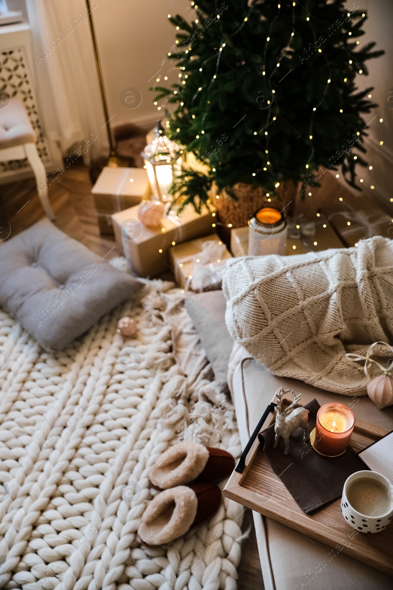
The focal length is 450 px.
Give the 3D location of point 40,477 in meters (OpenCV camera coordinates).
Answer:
(-0.43, 0.50, 1.25)

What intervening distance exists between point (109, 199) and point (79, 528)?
4.39ft

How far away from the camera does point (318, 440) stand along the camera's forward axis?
0.95 metres

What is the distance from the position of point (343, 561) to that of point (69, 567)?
26.3 inches

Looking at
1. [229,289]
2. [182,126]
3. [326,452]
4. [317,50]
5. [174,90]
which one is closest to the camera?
[326,452]

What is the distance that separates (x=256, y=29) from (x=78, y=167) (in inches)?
56.0

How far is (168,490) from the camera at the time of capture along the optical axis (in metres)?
1.18

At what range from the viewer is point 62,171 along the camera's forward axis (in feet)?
8.16

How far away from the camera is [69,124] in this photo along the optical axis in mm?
2328

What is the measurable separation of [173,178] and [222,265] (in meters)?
0.42

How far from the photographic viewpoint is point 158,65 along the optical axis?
2557mm

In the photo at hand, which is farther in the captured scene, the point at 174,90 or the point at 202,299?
the point at 174,90

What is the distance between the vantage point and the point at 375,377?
1.09 meters

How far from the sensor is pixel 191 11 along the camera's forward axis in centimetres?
245

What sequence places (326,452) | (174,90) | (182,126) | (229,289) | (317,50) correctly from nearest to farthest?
(326,452) → (229,289) → (317,50) → (182,126) → (174,90)

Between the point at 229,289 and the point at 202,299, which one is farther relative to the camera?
the point at 202,299

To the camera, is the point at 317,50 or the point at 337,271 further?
the point at 317,50

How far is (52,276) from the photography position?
170 centimetres

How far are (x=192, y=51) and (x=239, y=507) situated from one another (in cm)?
141

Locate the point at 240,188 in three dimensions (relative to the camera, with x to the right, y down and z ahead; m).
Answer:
(0.17, -0.42, 1.80)

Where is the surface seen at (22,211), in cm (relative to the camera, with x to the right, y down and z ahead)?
(-87, -42, 225)

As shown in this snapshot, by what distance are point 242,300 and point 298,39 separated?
81cm

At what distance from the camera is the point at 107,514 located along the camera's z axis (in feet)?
3.89
